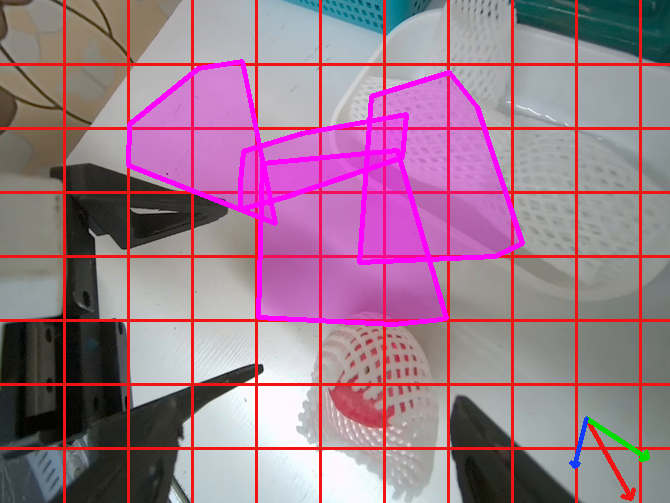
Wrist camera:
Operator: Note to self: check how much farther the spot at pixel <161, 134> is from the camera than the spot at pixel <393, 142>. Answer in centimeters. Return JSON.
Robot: {"answer_cm": 15.7}
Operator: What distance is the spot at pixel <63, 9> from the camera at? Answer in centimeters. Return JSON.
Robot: {"answer_cm": 42.9}
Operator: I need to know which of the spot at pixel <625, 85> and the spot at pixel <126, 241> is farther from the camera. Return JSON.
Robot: {"answer": "spot at pixel <625, 85>"}
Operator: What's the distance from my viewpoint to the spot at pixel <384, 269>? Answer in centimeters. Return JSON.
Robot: {"answer_cm": 29.0}
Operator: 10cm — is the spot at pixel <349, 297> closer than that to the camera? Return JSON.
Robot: {"answer": false}
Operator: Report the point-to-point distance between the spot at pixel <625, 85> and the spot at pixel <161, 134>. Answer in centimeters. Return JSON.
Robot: {"answer_cm": 49.4}
